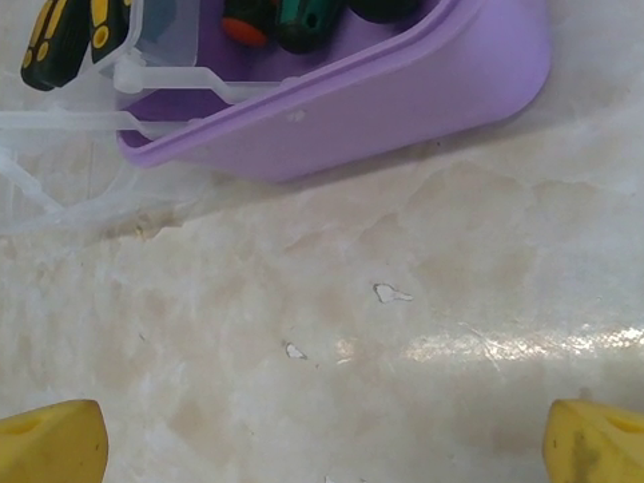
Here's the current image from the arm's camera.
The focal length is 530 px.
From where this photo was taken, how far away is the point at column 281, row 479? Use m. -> 0.220
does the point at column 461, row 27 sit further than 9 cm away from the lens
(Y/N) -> Y
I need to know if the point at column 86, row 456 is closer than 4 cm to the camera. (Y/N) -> N
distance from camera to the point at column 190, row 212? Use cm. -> 28.3
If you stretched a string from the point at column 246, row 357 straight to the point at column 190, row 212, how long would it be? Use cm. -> 8.8
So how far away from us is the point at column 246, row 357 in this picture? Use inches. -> 9.5
